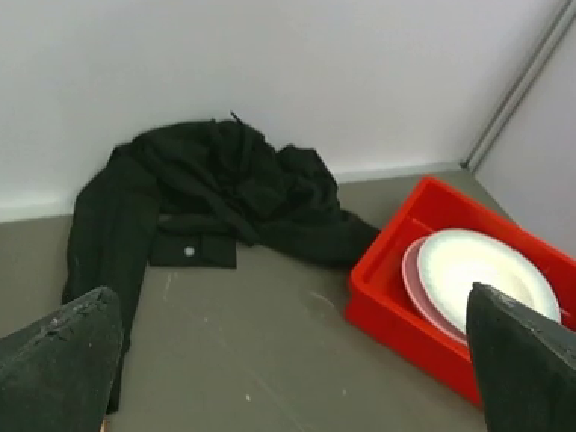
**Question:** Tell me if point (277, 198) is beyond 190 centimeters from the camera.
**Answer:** no

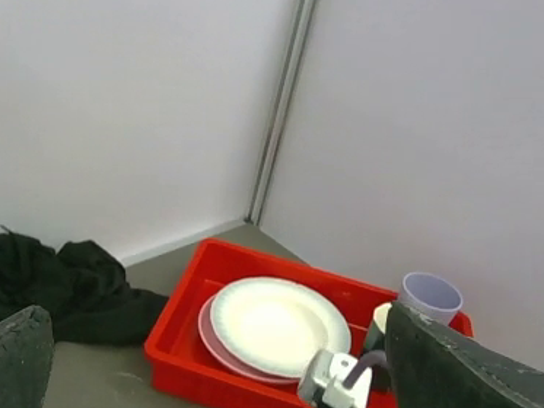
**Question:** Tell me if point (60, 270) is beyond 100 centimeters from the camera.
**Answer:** no

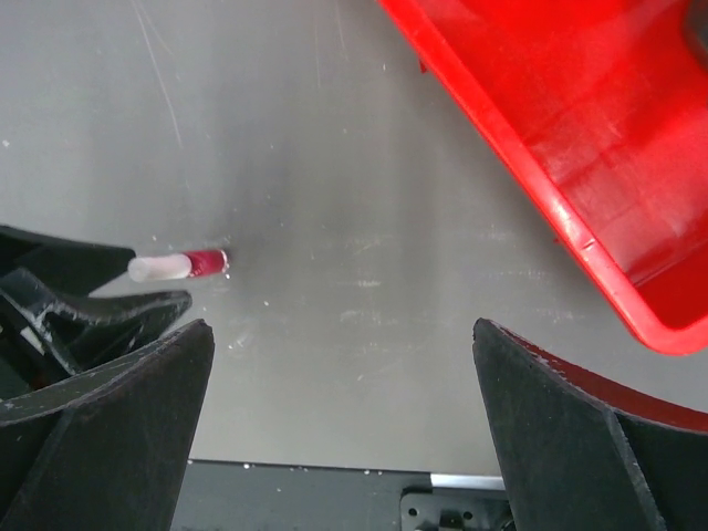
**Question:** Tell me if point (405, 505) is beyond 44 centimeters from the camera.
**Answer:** no

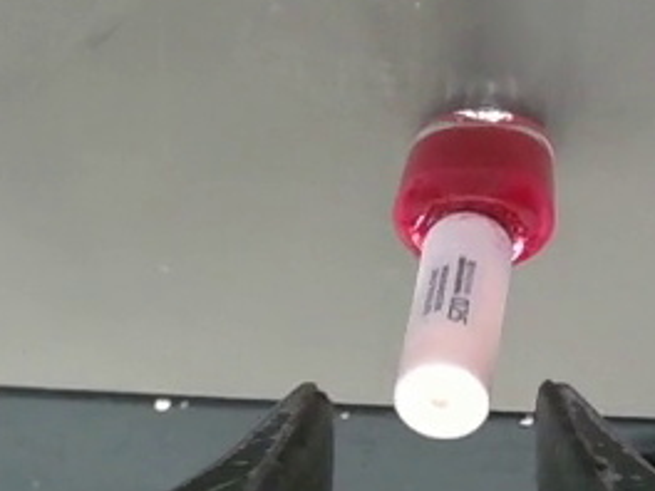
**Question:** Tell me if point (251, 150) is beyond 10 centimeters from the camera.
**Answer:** yes

